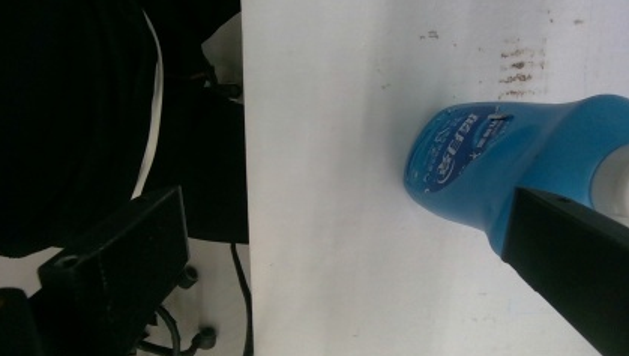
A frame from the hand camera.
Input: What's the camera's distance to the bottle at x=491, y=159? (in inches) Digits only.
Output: 6.7
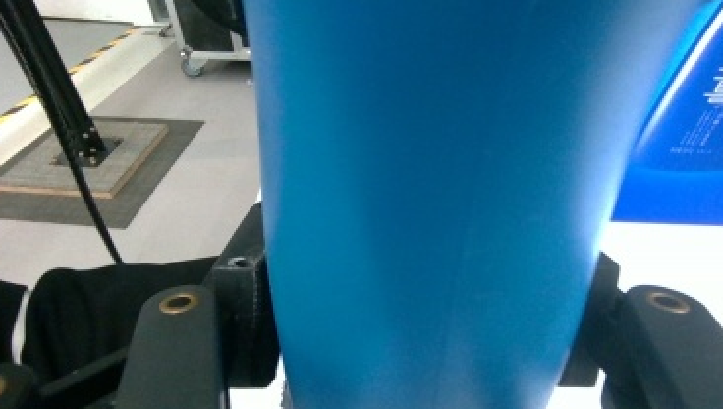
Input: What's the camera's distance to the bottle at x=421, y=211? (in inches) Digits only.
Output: 2.0
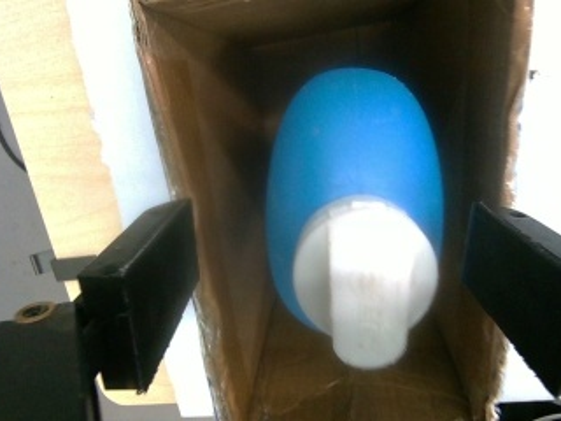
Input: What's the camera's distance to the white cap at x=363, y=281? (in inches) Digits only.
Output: 2.9
